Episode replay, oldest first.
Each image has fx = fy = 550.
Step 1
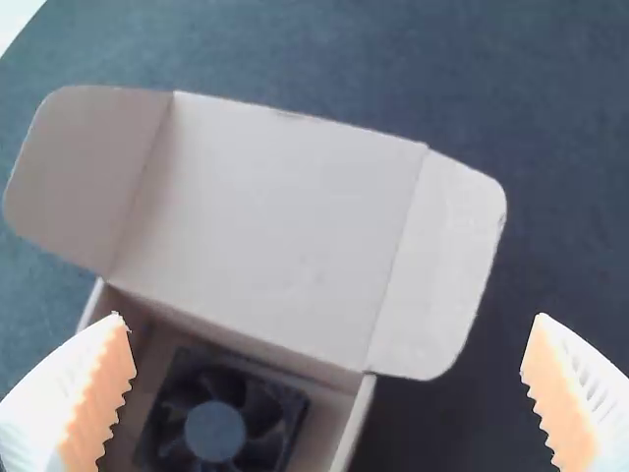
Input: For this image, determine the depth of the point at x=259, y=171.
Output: Approx. 304 mm
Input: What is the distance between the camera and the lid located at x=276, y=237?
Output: Approx. 294 mm
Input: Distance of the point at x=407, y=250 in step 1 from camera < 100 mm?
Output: Nope
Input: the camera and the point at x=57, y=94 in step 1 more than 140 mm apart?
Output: Yep
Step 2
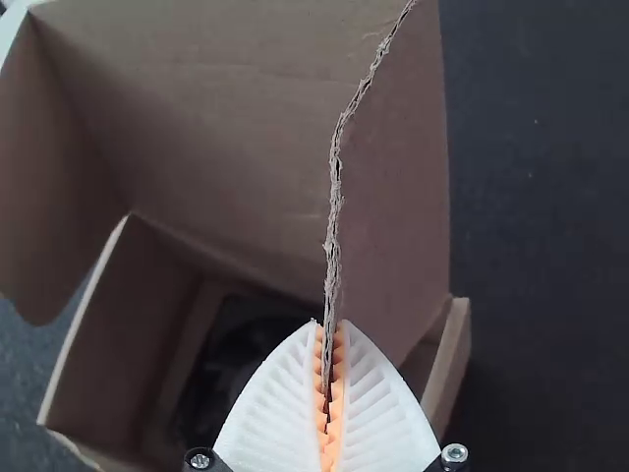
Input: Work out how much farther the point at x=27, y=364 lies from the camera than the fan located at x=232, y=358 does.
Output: Approx. 54 mm
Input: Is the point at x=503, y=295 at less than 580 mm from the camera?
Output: Yep
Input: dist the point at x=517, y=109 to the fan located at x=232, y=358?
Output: Approx. 246 mm
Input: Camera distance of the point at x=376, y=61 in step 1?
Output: Approx. 477 mm
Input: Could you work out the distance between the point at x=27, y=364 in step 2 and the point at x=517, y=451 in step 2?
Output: Approx. 345 mm
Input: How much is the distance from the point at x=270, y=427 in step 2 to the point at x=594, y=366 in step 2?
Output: Approx. 213 mm
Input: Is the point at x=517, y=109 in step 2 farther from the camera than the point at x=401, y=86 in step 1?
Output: Nope
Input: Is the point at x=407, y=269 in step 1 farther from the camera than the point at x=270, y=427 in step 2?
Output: Yep
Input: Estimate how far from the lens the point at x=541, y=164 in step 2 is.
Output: Approx. 317 mm
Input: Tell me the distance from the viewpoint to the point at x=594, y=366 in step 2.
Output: Approx. 254 mm
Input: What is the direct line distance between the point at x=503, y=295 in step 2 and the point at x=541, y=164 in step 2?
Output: Approx. 93 mm
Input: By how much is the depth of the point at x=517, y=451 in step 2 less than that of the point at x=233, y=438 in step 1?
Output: 73 mm
